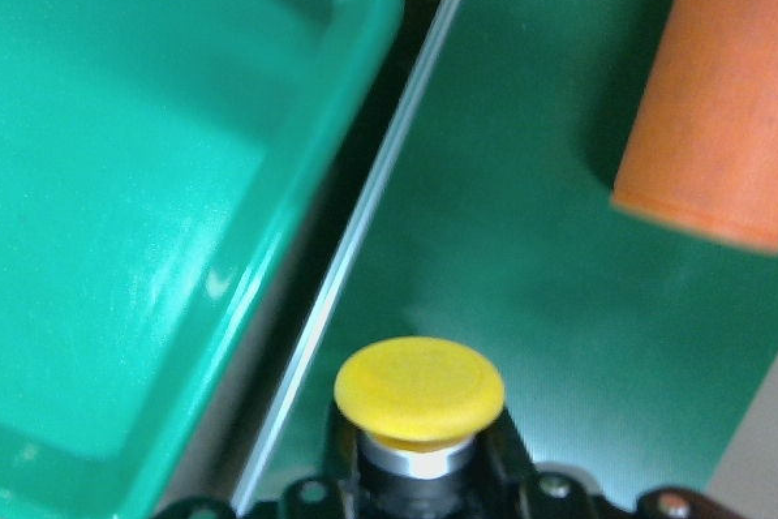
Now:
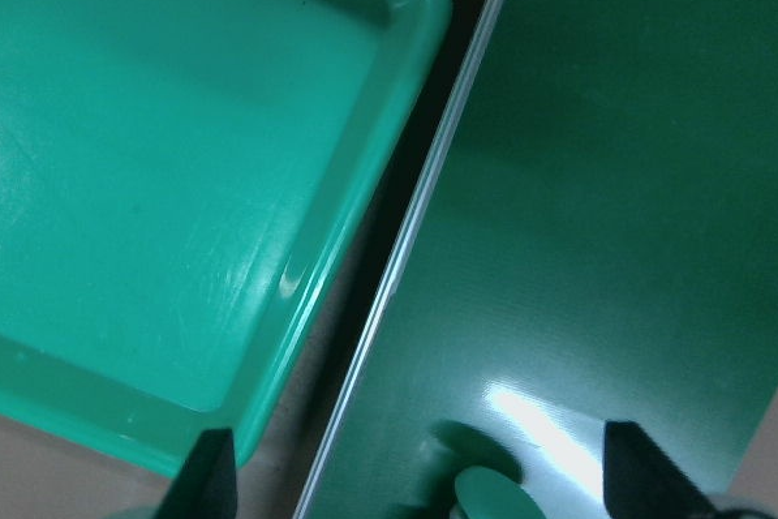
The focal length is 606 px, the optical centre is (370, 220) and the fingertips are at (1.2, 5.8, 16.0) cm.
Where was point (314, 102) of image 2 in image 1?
[241, 103]
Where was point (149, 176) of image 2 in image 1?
[40, 180]
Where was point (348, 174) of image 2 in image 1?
[277, 189]
